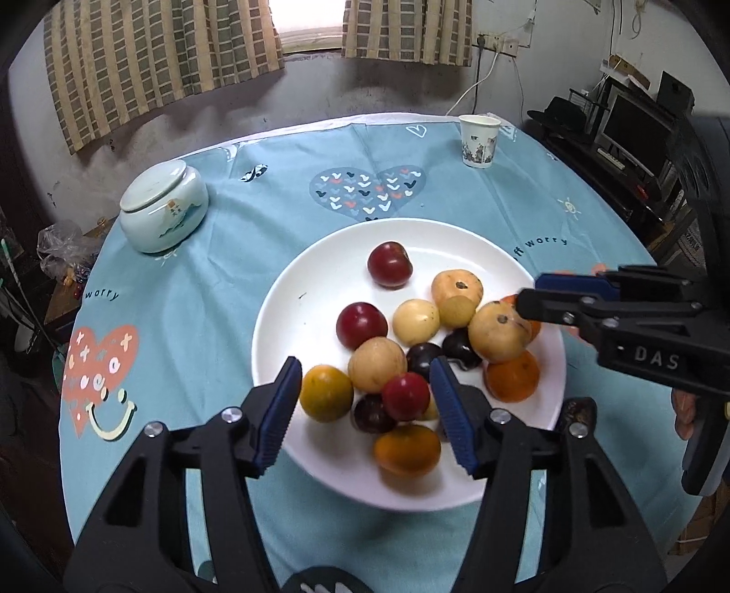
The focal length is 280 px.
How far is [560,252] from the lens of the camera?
0.973 ft

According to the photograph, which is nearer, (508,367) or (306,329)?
(508,367)

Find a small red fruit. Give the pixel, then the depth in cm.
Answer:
[406, 396], 15.5 cm

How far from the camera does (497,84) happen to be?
860 mm

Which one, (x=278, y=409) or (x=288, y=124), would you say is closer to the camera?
(x=278, y=409)

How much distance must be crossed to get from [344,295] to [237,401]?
0.436 ft

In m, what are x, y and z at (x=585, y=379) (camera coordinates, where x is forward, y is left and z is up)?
(0.202, -0.217, -0.089)

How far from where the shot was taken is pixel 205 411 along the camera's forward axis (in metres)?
0.19

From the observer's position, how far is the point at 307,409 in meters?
0.17

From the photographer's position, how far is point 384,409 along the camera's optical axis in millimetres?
172

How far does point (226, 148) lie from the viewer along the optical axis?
0.46 m

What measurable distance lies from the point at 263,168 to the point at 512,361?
416mm

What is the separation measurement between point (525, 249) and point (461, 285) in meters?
0.14

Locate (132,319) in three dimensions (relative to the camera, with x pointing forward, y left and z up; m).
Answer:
(0.233, 0.261, -0.034)

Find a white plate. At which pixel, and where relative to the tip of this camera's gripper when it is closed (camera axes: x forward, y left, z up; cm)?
[292,292], offset (10.9, 6.3, 3.2)

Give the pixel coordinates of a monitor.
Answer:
(634, 132)

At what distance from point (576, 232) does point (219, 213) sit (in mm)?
505

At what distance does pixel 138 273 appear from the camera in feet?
0.90

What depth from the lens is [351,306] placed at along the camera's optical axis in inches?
8.19

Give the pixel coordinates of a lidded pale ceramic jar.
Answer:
(162, 210)

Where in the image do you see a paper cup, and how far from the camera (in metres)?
(478, 141), 0.376 metres
